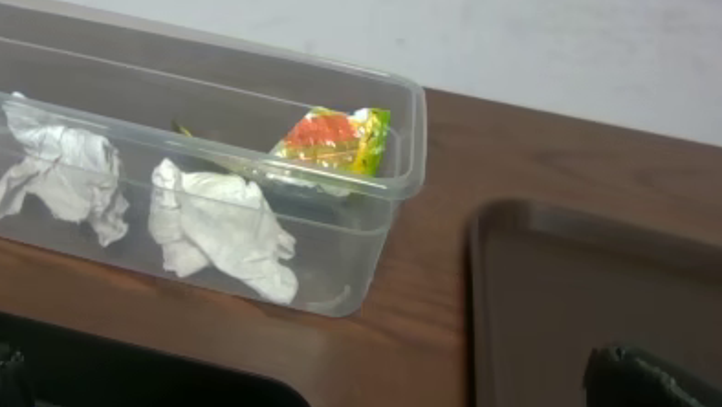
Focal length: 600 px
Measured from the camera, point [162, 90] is 0.387 m away.
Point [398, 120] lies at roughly 0.374 m from the camera.
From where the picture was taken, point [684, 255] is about 0.448 m away.
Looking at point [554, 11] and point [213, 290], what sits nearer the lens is point [213, 290].
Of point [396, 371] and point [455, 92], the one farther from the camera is point [455, 92].
